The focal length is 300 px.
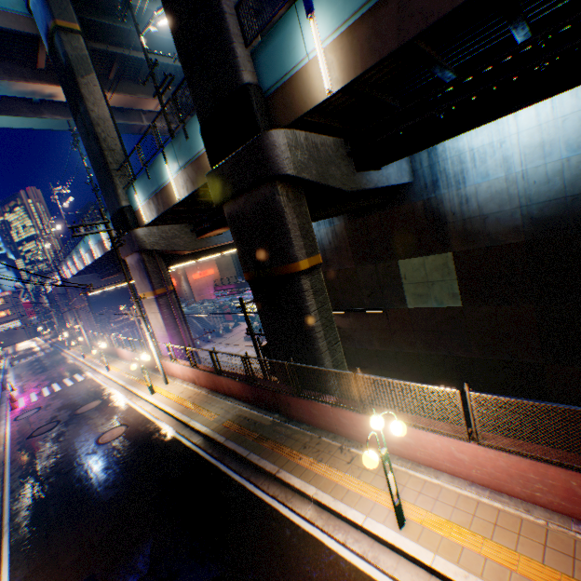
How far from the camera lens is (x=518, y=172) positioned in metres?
12.8

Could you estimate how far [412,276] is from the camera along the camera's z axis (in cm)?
1737

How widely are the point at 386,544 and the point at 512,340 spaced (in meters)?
13.3

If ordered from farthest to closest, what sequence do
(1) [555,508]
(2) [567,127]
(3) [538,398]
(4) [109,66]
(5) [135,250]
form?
(4) [109,66] → (5) [135,250] → (3) [538,398] → (2) [567,127] → (1) [555,508]

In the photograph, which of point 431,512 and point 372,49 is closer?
point 431,512

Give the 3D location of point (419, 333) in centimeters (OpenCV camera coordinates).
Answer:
(789, 265, 1822)

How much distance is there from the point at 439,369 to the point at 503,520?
13621 mm

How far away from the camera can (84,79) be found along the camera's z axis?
1853cm

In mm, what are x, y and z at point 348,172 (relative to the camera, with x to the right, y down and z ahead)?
(2283, -4610, 11709)

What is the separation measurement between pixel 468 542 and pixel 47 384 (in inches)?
1243

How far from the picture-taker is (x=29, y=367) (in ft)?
118

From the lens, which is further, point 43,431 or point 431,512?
point 43,431

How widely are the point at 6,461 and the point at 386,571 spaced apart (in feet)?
56.2

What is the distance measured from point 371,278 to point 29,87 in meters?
30.6

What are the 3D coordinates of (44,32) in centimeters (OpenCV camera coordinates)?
(-1558, -1635, 1892)

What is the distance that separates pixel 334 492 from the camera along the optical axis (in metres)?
6.97

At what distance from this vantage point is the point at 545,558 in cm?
472

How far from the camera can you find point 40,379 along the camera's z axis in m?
28.0

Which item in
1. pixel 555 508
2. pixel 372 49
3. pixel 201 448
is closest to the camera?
pixel 555 508

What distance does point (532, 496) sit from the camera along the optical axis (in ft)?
18.0

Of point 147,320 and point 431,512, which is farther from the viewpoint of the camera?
point 147,320

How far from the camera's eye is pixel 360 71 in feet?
24.5

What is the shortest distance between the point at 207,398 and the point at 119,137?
18.6m
